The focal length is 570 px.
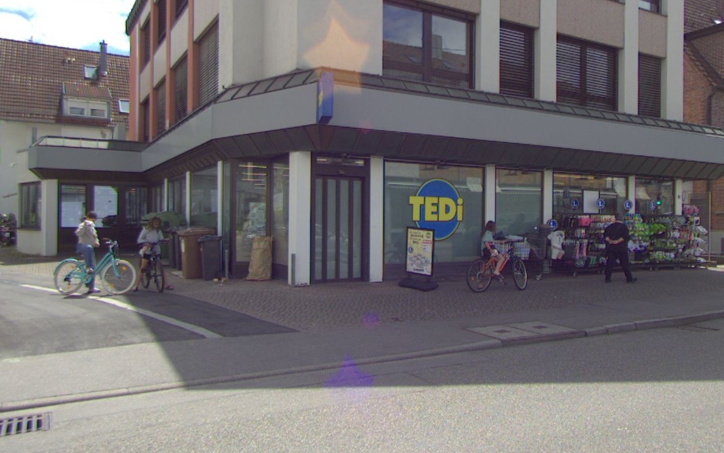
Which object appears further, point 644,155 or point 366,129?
point 644,155

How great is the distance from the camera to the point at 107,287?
10.1 meters

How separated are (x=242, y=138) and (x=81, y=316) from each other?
5.02 m

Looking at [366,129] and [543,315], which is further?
[366,129]

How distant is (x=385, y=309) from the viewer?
9232 millimetres

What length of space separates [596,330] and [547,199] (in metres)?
6.41

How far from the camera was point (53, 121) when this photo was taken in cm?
3542

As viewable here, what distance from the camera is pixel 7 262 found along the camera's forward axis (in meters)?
17.1

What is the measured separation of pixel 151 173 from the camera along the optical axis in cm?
2020

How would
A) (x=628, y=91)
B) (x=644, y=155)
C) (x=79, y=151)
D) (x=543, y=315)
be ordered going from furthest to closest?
(x=79, y=151), (x=628, y=91), (x=644, y=155), (x=543, y=315)

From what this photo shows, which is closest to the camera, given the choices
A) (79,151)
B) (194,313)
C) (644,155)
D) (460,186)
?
(194,313)

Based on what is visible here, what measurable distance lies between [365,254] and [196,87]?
287 inches

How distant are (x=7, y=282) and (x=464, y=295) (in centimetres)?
907

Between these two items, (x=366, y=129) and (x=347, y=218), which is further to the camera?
(x=347, y=218)

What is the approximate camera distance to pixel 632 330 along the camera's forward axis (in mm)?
8555

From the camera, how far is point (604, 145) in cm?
1401

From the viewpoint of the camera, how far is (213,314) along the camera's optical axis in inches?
327

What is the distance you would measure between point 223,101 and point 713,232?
22590 mm

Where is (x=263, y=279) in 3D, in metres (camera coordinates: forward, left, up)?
(11.62, 1.98, -1.02)

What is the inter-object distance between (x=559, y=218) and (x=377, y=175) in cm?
521

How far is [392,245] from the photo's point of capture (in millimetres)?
12353

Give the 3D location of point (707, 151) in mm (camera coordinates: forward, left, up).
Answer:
(16125, -9747, 2027)

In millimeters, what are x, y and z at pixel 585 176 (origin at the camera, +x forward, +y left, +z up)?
(17491, -6821, 1462)
